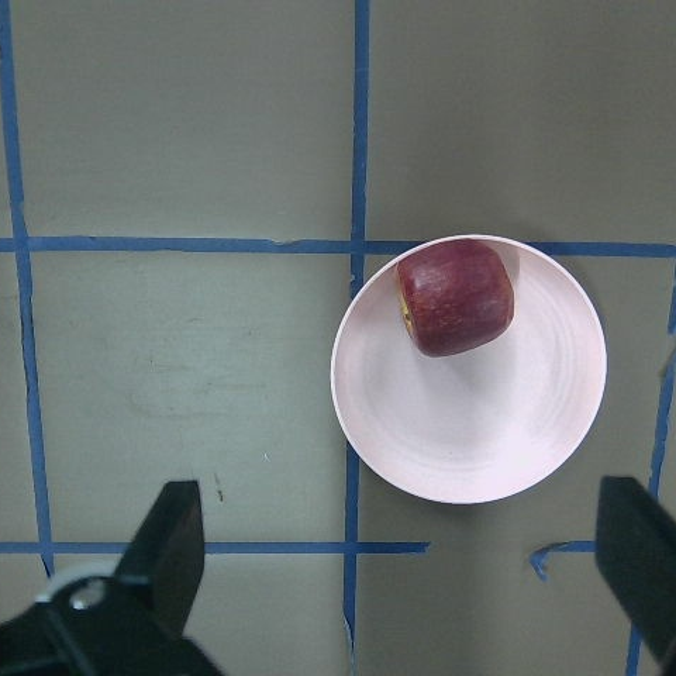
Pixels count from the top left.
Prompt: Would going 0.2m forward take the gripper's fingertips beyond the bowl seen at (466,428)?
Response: Nope

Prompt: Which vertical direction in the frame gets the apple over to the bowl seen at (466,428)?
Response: Down

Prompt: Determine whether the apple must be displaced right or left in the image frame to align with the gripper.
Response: Left

